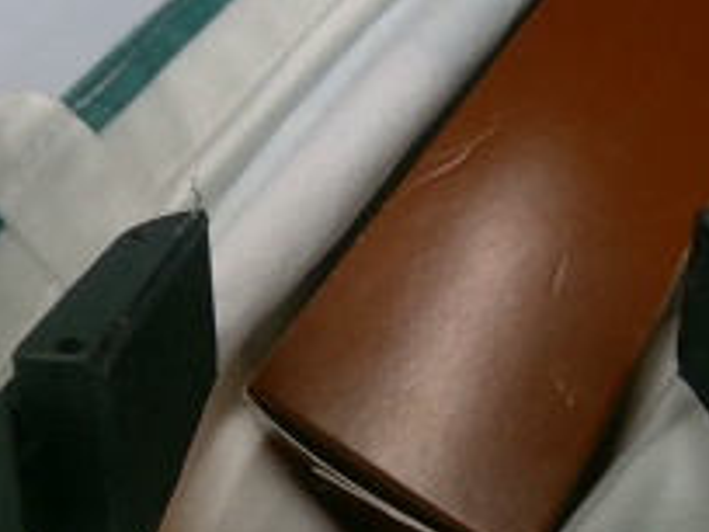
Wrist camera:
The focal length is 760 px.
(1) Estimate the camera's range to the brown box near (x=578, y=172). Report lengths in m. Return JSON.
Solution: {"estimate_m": 0.133}
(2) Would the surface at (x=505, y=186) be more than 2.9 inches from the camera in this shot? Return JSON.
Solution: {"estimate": true}
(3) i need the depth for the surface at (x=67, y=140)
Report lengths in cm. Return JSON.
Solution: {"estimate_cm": 13.8}
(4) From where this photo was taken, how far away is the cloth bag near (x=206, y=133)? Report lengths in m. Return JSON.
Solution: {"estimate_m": 0.157}
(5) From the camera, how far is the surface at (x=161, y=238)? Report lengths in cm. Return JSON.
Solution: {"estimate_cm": 9.0}
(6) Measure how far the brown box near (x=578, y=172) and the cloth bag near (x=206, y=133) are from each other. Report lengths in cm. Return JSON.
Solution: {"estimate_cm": 7.6}
